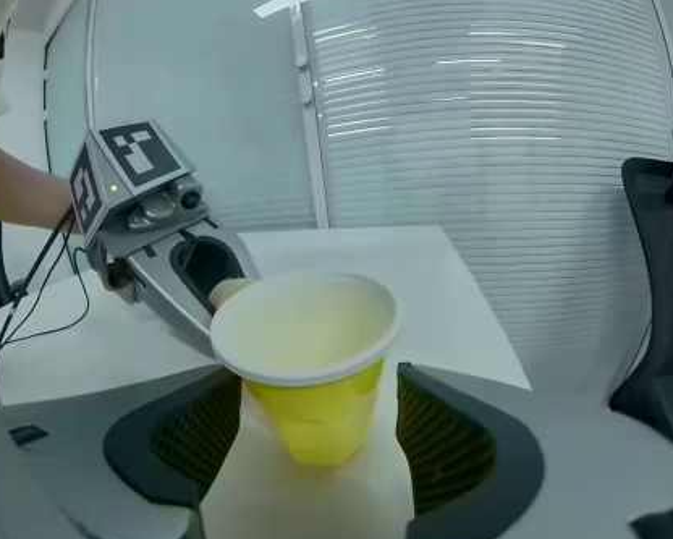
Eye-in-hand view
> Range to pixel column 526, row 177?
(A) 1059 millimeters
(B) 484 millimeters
(B)
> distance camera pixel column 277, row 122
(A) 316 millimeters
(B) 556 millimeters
(B)
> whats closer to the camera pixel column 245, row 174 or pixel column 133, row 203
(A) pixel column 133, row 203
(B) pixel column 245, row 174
(A)
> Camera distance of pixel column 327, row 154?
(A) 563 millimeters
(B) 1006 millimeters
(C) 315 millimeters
(A)
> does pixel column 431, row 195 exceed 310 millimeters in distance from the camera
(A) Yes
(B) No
(A)
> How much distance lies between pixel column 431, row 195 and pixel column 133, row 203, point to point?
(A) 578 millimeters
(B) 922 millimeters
(A)
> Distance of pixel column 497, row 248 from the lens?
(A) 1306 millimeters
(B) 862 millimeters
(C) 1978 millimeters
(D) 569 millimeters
(D)
